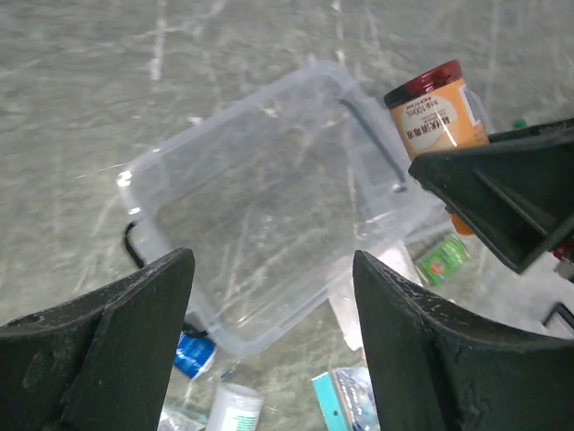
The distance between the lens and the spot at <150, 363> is 4.2 in.
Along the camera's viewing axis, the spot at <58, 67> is 15.0 in out.
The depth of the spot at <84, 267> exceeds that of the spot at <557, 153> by 7.7 in.
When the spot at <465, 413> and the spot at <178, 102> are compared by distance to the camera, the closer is the spot at <465, 413>.
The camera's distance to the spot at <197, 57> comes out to 16.5 in.
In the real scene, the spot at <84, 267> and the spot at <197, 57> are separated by 10.3 in, point to point.
